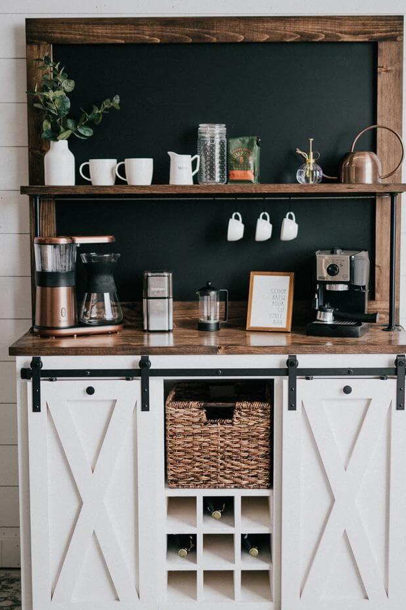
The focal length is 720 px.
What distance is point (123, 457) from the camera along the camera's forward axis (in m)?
2.46

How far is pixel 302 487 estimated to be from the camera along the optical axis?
2.45 meters

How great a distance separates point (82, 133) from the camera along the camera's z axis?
9.10 ft

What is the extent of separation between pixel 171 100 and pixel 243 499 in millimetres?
1584

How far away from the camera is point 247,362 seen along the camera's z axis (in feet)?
7.98

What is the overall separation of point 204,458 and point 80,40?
1672 mm

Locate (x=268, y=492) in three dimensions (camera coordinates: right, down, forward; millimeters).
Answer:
(227, 648, 2506)

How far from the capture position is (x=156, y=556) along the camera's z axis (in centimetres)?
248

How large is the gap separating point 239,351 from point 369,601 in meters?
0.97

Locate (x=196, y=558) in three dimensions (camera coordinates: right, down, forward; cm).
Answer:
(-2, 90, 257)

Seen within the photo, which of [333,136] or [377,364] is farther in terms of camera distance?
[333,136]

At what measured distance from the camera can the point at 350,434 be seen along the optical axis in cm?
244

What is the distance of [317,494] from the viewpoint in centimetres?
245

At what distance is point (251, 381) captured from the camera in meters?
2.85

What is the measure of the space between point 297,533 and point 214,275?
106 centimetres

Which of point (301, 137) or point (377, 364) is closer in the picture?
point (377, 364)

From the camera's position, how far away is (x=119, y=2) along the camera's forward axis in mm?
2838

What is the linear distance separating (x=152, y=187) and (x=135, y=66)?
0.55 metres

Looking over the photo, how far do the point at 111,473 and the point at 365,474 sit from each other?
2.82 ft

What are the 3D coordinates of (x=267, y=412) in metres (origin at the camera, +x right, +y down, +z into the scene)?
(0.23, 0.37, 2.52)
